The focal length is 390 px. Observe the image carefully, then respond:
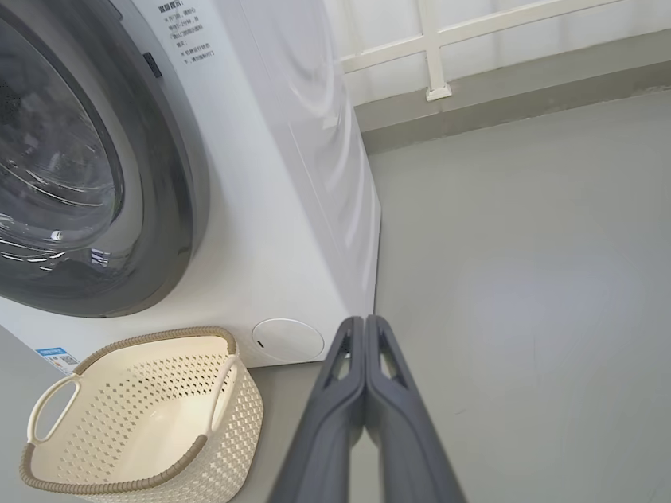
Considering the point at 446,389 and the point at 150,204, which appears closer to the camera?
the point at 150,204

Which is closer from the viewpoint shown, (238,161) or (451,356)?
(238,161)

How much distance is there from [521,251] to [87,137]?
0.639 meters

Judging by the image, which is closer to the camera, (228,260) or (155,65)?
(155,65)

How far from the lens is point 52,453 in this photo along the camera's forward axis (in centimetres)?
51.5

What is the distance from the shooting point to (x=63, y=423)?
542 mm

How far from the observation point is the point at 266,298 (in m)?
0.513

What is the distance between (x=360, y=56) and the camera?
3.501ft

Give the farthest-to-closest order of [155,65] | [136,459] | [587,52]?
[587,52], [136,459], [155,65]

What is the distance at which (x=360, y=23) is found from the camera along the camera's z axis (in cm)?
105.3

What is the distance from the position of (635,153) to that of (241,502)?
95.0cm

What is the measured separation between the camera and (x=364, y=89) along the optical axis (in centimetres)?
118.6

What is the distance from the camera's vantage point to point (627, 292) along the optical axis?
1.714ft

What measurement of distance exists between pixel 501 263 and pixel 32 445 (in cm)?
73.6

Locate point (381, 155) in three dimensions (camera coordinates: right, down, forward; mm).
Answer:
(136, -277, 1136)

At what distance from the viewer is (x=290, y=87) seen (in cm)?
43.3

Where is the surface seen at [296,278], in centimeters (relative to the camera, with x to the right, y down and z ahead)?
(-4.7, 3.4, 48.1)

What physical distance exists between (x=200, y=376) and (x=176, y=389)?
0.201 ft

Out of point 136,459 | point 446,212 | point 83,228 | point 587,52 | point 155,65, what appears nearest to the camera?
point 155,65

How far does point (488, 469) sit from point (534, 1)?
1.115m

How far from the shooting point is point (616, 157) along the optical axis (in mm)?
781

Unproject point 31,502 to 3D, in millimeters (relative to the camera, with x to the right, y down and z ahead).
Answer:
(-475, 392, 588)

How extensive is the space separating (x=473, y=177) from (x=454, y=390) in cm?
56.1
